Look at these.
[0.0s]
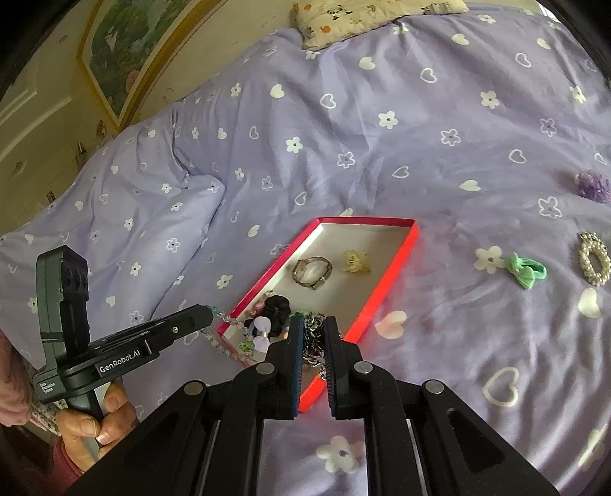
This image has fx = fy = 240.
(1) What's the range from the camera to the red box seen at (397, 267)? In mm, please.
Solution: 283
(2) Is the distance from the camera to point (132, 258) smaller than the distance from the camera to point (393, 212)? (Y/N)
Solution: N
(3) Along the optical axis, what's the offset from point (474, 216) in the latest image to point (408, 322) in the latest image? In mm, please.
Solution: -35
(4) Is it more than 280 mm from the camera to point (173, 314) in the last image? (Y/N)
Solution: N
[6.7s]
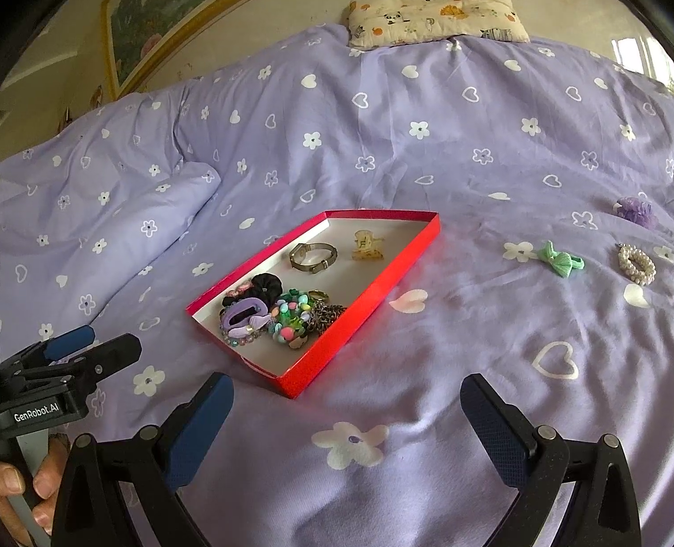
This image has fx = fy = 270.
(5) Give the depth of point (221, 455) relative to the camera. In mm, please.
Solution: 126
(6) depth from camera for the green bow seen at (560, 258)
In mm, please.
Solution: 201
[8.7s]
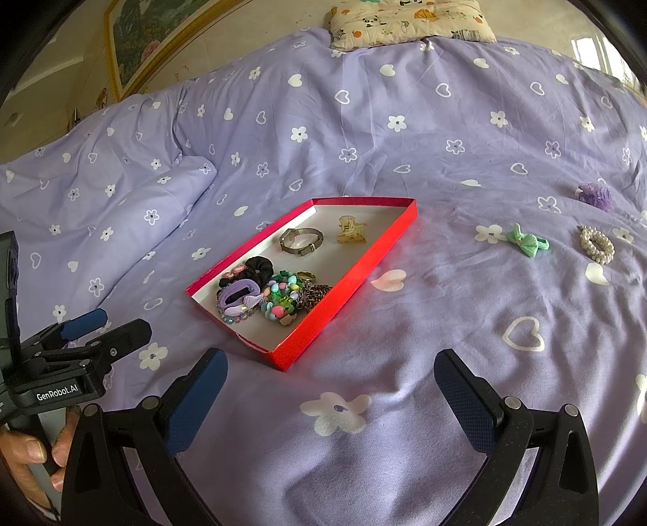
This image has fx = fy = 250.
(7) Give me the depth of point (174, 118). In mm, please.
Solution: 660
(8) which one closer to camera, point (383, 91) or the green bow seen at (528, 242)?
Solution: green bow seen at (528, 242)
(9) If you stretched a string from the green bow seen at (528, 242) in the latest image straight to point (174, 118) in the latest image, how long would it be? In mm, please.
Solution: 1073
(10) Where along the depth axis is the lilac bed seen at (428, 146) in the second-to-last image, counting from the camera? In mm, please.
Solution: 500
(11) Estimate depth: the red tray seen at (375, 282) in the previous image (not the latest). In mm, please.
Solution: 242
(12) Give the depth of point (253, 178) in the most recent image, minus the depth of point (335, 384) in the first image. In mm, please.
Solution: 548
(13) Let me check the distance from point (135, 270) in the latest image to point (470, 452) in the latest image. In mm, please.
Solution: 689
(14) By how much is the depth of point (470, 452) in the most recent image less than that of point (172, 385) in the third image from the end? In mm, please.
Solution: 236
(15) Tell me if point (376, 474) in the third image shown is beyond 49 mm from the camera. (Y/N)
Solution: Y
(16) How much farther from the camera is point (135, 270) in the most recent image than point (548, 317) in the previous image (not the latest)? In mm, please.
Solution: 311
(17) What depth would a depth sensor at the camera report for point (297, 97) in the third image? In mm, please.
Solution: 500
